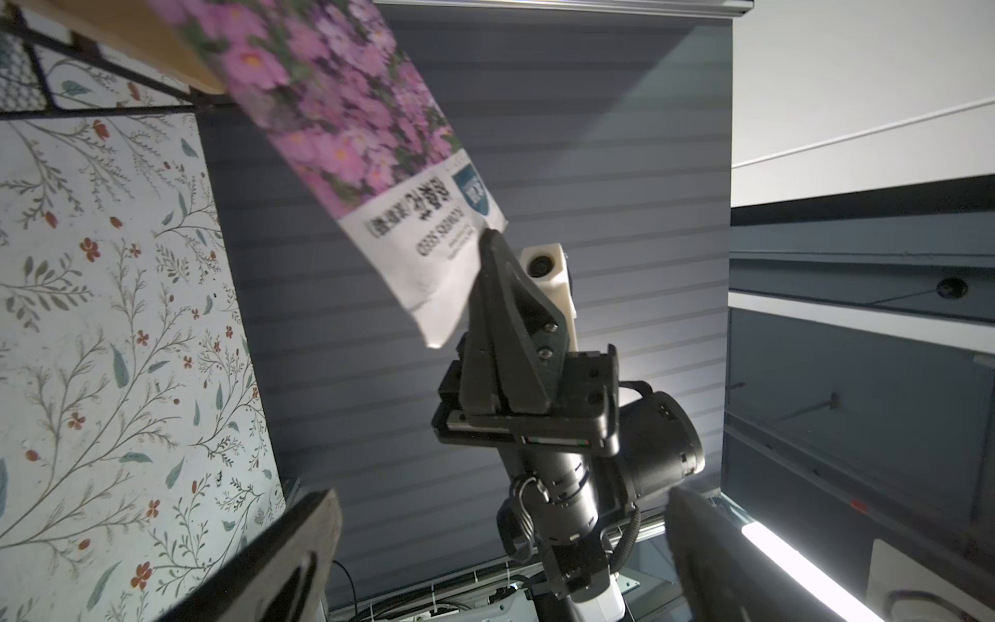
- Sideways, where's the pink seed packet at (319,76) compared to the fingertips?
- Left: 53 mm.
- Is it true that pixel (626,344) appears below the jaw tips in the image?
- No.
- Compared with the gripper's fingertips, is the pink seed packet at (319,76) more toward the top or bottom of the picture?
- Top.
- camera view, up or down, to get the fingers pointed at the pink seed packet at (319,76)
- Up.
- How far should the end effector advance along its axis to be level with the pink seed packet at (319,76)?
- About 61 mm.
